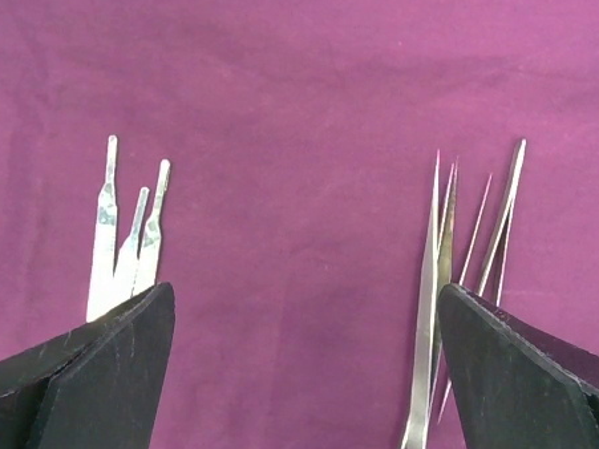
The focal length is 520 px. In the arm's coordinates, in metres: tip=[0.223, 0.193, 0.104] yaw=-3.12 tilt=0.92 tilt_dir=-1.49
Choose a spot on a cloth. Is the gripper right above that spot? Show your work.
Cloth: at (295, 53)
Where the gripper would land: (324, 282)
Gap right in the image ≈ -0.012 m
Gap up in the image ≈ 0.102 m
Image right, in the arm's axes = (cos(yaw), sin(yaw)) = (cos(-3.12), sin(-3.12)) = (-1.000, -0.022)
Image up, in the arm's axes = (-sin(yaw), cos(yaw)) = (0.022, -1.000)
Move = gap right × image right + gap up × image up = -0.012 × (-1.000, -0.022) + 0.102 × (0.022, -1.000) = (0.014, -0.102) m
Target = tip + move = (0.223, 0.193) + (0.014, -0.102) = (0.237, 0.091) m
Length of the move = √(0.014² + (-0.102)²) = 0.103 m
Lined up (within 0.02 m)? 0.103 ≥ 0.02, so no
